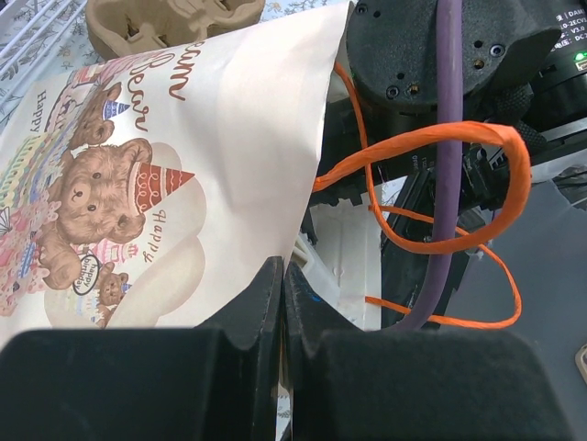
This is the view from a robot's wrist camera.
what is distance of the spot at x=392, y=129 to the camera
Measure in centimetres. That's 15.3 centimetres.
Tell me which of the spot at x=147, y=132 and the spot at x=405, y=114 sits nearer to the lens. I'd say the spot at x=405, y=114.
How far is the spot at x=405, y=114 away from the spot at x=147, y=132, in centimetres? 13.2 centimetres
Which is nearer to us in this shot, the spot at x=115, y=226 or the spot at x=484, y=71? The spot at x=484, y=71 is closer.
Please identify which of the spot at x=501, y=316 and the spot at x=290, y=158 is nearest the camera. That would be the spot at x=290, y=158.
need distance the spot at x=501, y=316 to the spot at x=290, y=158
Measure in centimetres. It comes to 52.5 centimetres.
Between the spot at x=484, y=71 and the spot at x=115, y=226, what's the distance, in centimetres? Looks like 17.5 centimetres.
